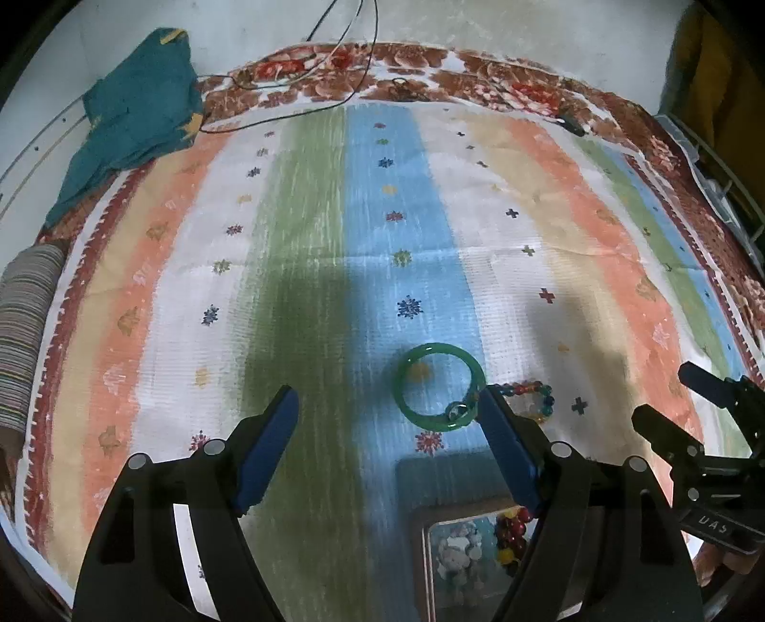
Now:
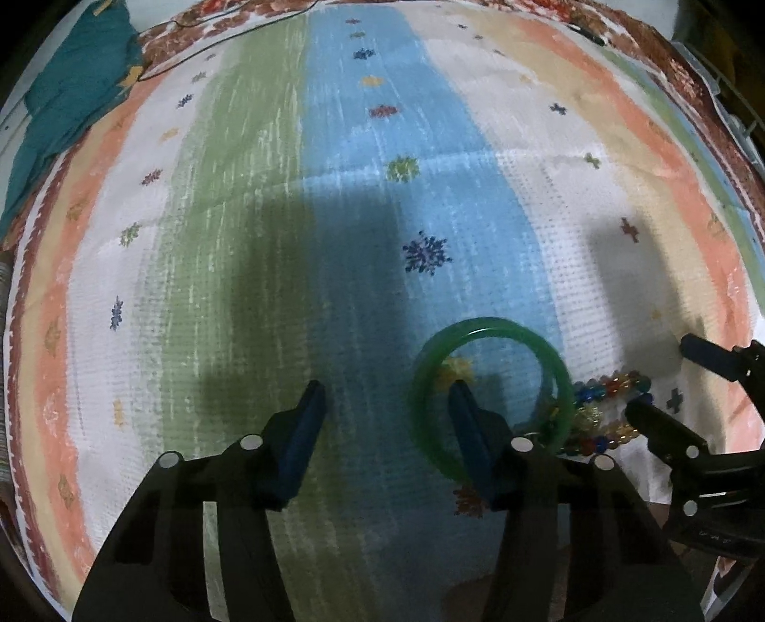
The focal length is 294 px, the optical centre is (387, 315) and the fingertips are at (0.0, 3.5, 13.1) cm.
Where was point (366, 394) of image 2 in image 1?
[370, 376]
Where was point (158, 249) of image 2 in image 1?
[245, 282]
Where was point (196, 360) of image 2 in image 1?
[272, 349]
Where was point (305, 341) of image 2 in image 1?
[340, 345]
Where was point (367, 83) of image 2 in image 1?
[386, 190]
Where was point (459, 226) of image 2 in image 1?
[429, 294]
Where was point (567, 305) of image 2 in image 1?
[490, 339]
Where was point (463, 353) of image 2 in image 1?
[424, 360]
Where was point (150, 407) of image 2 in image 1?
[236, 372]
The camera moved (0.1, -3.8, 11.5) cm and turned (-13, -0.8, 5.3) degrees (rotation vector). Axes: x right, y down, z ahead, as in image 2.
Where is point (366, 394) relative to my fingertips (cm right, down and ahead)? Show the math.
Same point in image 1: (370, 376)
Lens distortion: small
Corrected for the turn = (370, 376) rotated by (13, 0.8, -5.3) degrees = (377, 310)
Disparity in y = 310 − 394 = -84 px
Pixels from centre = 310 − 315 = -5 px
Depth = (focal length × move down − pixels from centre × move ahead) ÷ disparity = (294 × (-3.8) − (-5) × 11.5) ÷ (-84) = (-1117.2 − (-57.5)) ÷ (-84) = -1059.7 ÷ (-84) = 12.6 cm
Right of the camera = (x − centre x) × depth ÷ focal length = (366 − 387) × 12.6 ÷ 294 = -0.9 cm
Down from the camera = (y − centre y) × depth ÷ focal length = (394 − 315) × 12.6 ÷ 294 = 3.4 cm
From the fingertips = (right, down, depth) − fingertips = (-0.9, 3.4, 12.6) − (0.0, 3.5, 13.1) = (-0.9, -0.1, -0.5) cm
Is that point where the fingertips would close? yes
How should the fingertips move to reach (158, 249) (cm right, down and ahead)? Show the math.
Same point in image 1: (245, 282)
Lens distortion: too large to triangulate
Depth ≈ 13.8 cm
Right of the camera ≈ -14.1 cm
Down from the camera ≈ -4.1 cm
From the fingertips = (right, down, depth) − fingertips = (-14.1, -4.1, 13.8) − (0.0, 3.5, 13.1) = (-14.1, -7.6, 0.7) cm
Is that point where the fingertips would close? no
